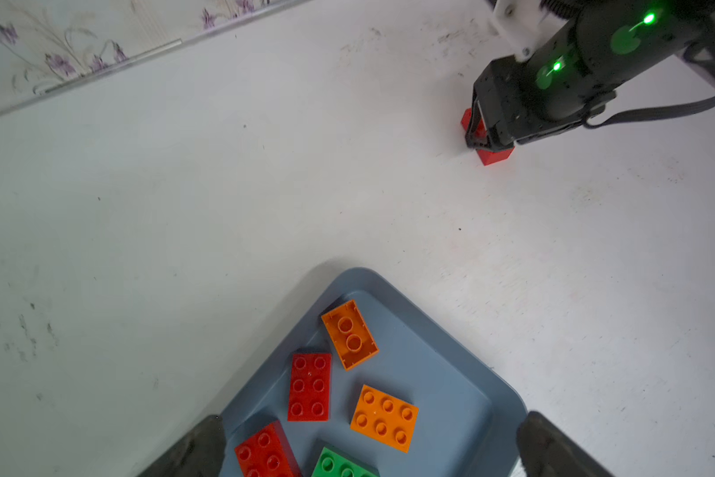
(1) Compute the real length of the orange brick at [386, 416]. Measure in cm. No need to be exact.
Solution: 5
